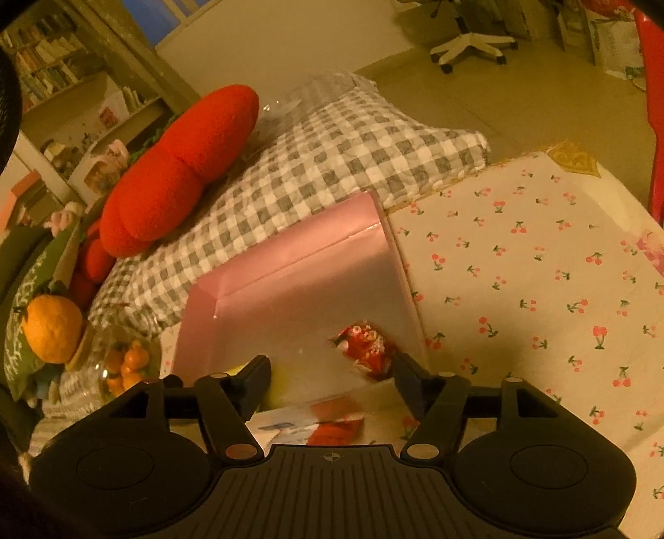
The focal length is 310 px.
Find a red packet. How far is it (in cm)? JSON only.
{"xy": [363, 343], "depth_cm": 20.9}
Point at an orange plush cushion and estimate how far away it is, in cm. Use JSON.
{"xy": [208, 137], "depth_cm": 35.8}
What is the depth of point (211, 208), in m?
0.42
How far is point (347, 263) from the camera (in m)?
0.32
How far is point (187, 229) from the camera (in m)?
0.42
